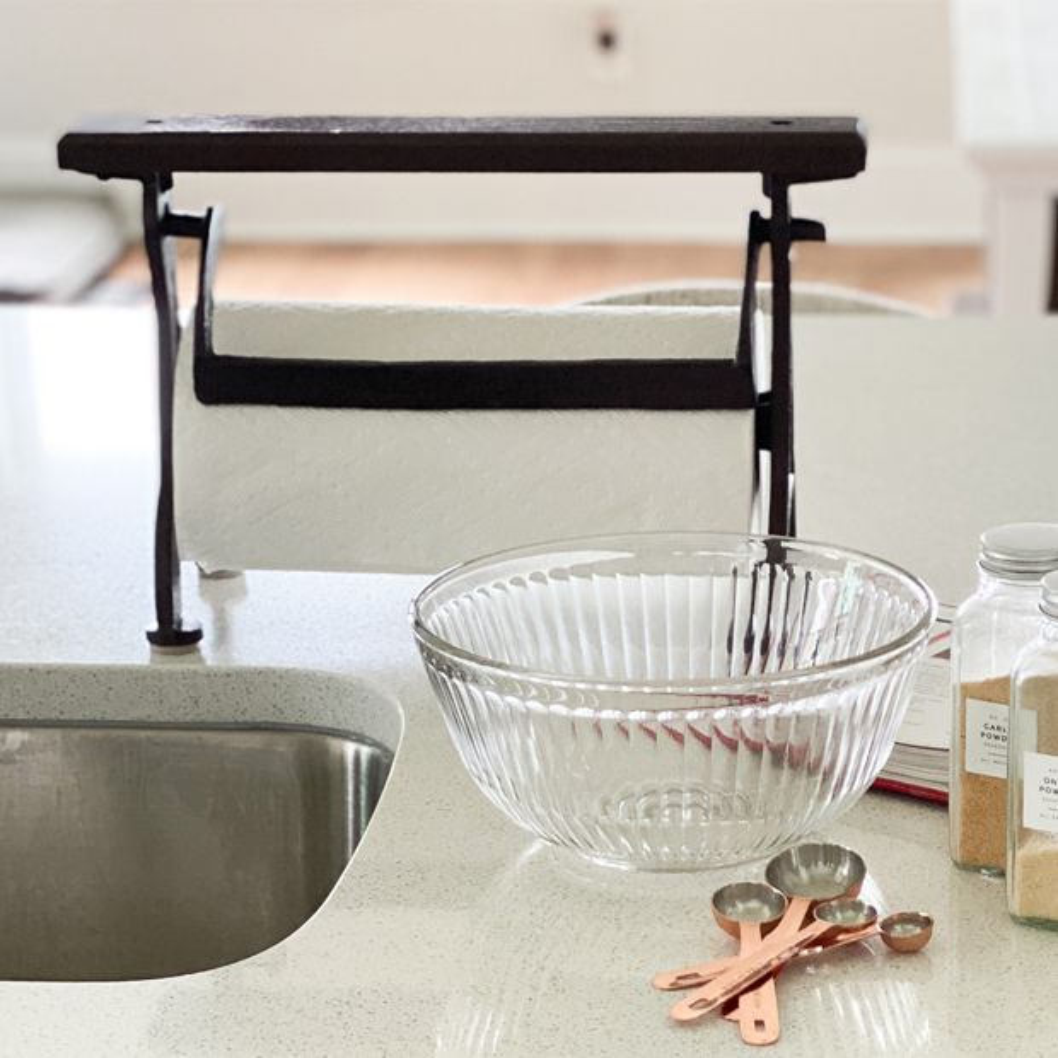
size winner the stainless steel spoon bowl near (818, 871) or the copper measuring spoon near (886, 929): The copper measuring spoon
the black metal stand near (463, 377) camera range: 1.49 meters
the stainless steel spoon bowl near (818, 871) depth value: 1.29 meters
